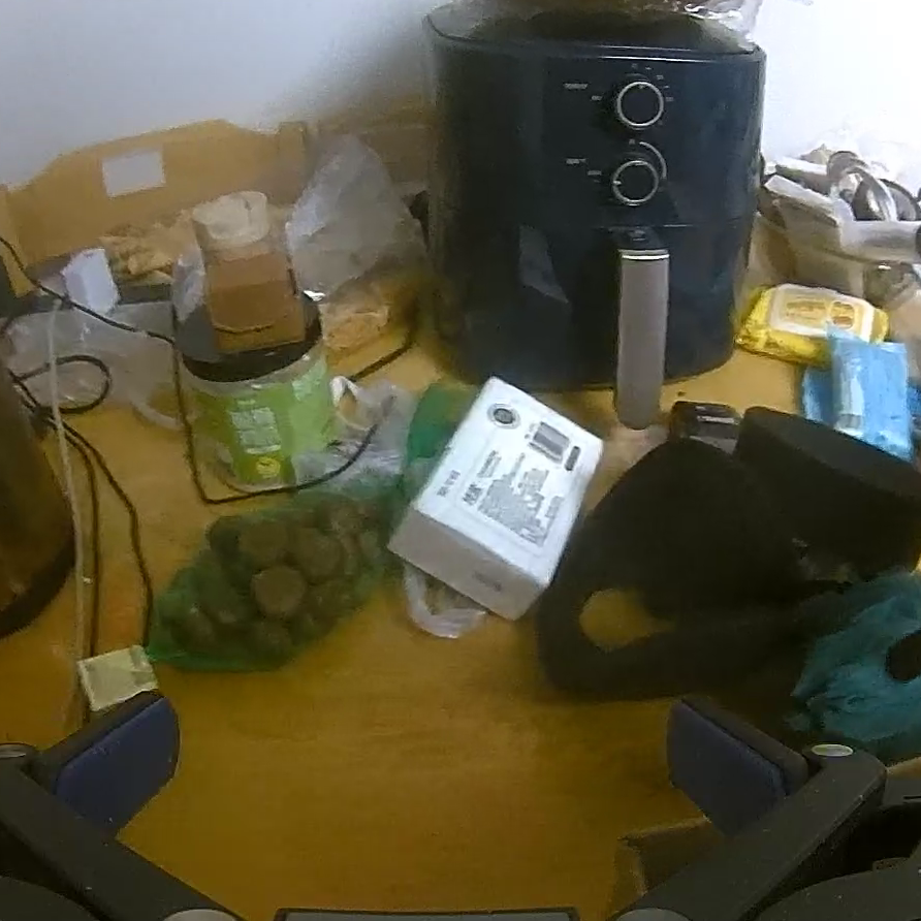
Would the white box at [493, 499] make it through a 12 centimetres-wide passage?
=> Yes.
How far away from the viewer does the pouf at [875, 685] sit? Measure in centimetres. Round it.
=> Maybe 29 centimetres.
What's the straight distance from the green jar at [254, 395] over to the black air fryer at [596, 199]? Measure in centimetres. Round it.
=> They're about 25 centimetres apart.
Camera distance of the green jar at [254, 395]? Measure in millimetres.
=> About 461 millimetres from the camera.
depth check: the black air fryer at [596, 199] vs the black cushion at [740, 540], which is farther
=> I'd go with the black air fryer.
